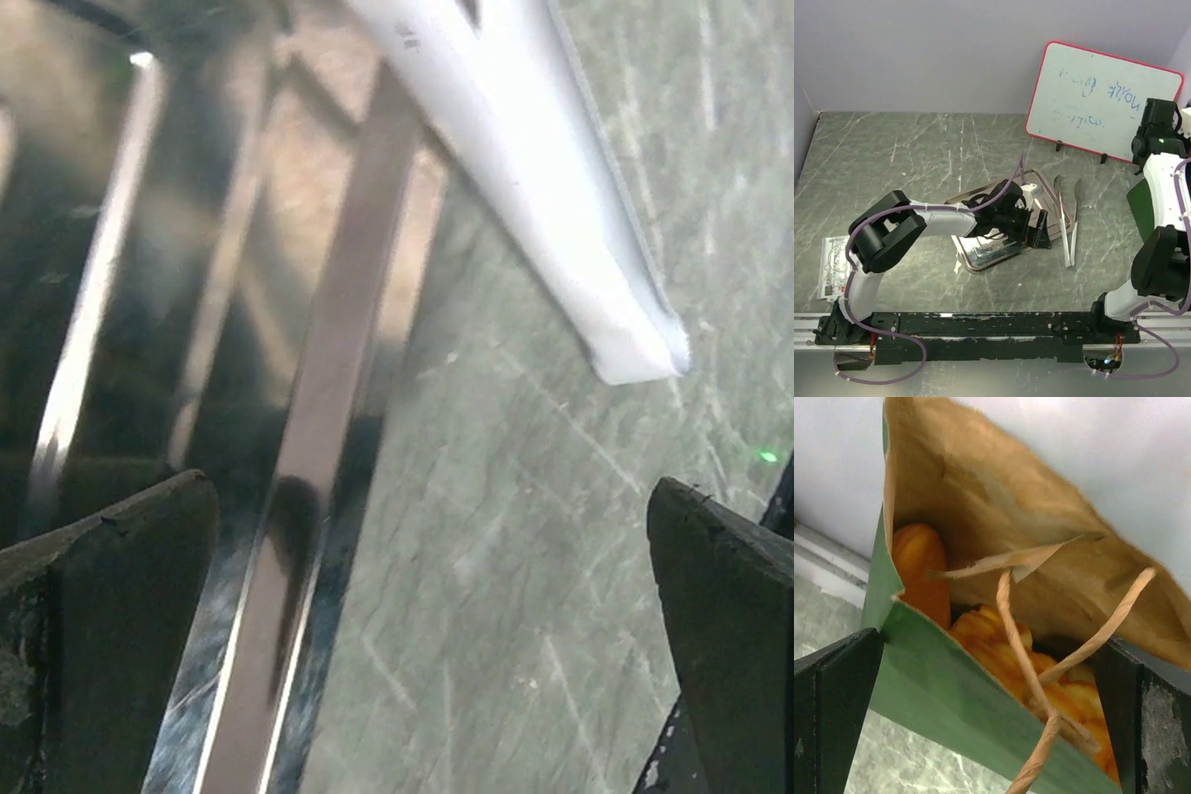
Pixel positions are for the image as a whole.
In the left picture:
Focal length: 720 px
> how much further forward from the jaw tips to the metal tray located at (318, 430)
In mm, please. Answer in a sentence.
The metal tray located at (318, 430) is 20 mm ahead.
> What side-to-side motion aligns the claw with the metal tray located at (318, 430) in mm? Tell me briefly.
About 26 mm left, I think.
